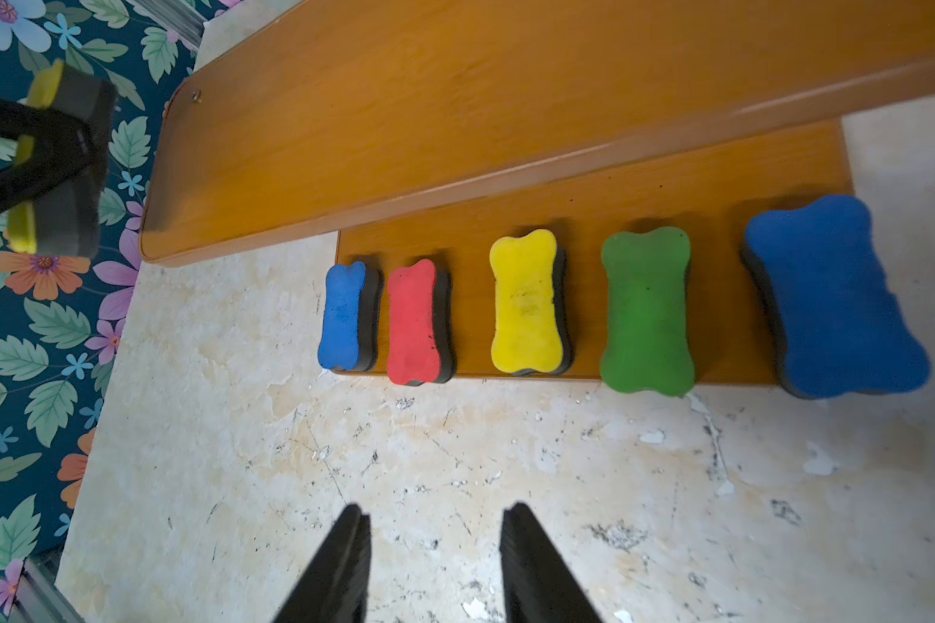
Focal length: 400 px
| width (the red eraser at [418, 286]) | 1.4 in |
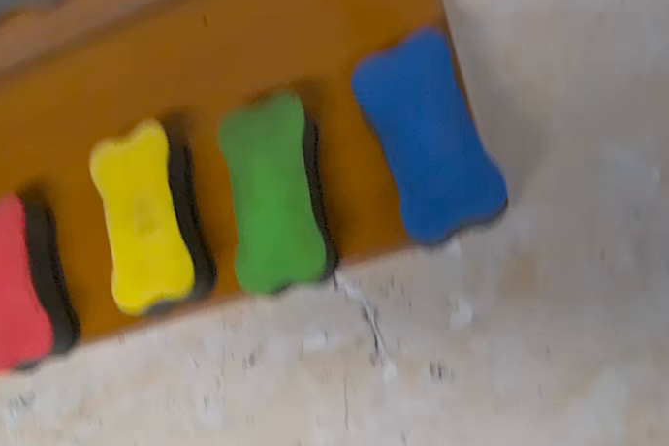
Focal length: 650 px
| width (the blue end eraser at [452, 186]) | 1.2 in |
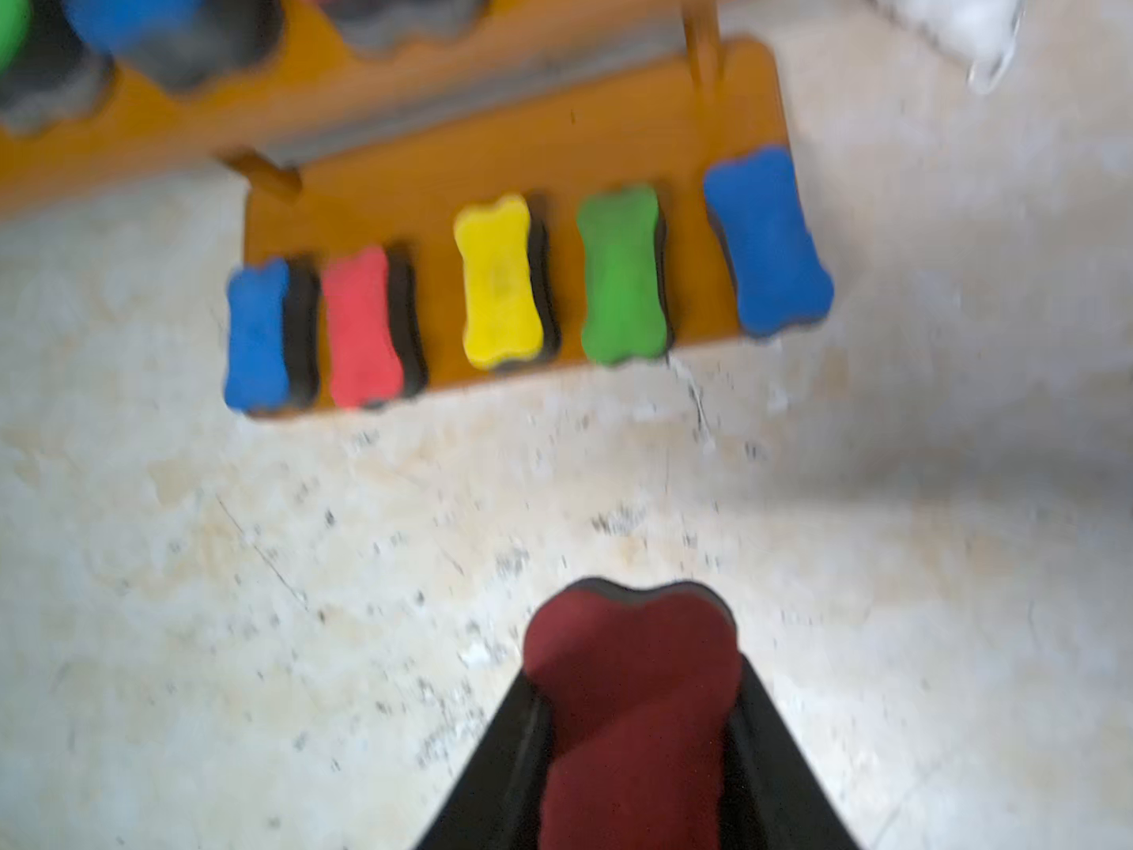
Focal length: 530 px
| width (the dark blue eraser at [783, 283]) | 1.3 in |
